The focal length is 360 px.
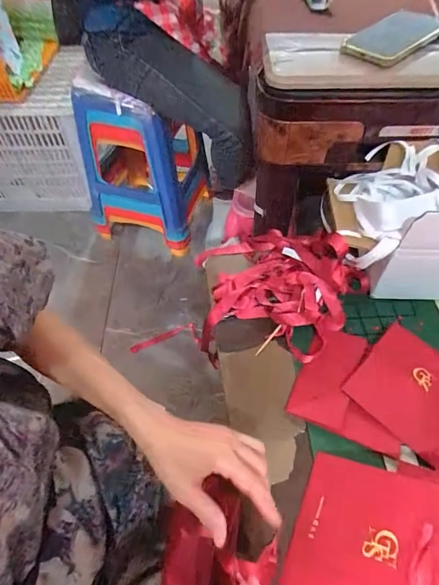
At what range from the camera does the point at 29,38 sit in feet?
4.669

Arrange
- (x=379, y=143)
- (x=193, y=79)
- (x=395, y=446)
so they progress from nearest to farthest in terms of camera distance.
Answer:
(x=395, y=446) < (x=379, y=143) < (x=193, y=79)

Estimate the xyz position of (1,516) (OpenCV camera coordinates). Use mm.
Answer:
(-167, 172, 278)

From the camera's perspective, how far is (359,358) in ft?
1.592

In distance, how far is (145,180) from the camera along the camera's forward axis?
152.2 cm

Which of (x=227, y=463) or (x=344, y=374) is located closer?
(x=227, y=463)

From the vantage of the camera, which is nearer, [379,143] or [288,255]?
[379,143]

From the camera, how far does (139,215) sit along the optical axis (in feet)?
3.957

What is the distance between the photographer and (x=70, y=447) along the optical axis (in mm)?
468

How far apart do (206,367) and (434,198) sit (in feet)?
2.479

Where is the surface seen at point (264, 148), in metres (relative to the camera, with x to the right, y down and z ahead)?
(0.068, -0.218, 0.549)

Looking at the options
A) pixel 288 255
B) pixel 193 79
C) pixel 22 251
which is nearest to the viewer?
pixel 22 251

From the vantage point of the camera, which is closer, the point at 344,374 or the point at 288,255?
the point at 344,374

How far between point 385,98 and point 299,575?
1.831ft

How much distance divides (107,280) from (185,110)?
63.8 cm

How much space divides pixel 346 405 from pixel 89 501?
0.345 metres

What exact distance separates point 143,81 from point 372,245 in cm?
73.6

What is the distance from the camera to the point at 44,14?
1366 mm

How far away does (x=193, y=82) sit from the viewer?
2.716 ft

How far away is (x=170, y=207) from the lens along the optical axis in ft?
3.860

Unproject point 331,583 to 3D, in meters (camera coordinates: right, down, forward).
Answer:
(0.106, 0.276, 0.342)

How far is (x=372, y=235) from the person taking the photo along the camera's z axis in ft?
1.566

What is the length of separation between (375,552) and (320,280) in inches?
13.20
